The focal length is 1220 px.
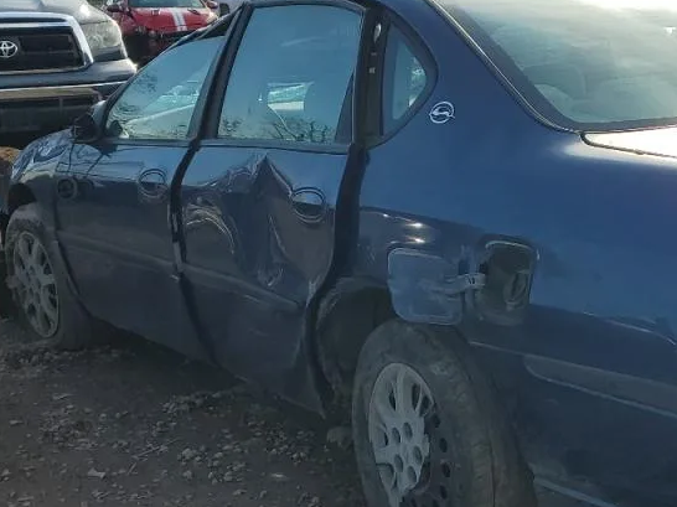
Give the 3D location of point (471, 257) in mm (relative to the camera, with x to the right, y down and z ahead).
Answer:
(317, 9, 2886)

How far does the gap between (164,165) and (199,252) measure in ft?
1.33

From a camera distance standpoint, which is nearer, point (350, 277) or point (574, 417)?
point (574, 417)

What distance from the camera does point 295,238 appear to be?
141 inches

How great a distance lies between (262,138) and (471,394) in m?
1.31

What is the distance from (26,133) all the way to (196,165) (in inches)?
216

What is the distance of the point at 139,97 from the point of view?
15.9 ft

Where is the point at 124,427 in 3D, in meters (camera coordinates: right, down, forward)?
(-0.79, 0.65, 4.69)

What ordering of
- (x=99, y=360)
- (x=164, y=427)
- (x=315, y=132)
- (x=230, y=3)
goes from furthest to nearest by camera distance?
(x=230, y=3), (x=99, y=360), (x=164, y=427), (x=315, y=132)

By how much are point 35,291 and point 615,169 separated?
364cm

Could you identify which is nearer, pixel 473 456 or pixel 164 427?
pixel 473 456

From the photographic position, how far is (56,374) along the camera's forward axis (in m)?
5.37

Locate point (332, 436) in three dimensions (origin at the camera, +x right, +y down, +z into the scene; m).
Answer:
(-0.02, 0.60, 3.98)

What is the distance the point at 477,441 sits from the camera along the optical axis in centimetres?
291

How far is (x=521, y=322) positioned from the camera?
108 inches

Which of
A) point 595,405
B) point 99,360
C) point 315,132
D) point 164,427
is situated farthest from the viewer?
point 99,360

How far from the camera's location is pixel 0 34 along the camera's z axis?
30.7 ft

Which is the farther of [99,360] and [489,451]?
[99,360]

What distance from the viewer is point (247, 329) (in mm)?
3936

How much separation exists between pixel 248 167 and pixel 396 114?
673mm

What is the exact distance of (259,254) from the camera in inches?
149

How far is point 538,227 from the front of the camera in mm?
2711

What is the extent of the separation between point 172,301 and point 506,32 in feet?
5.70
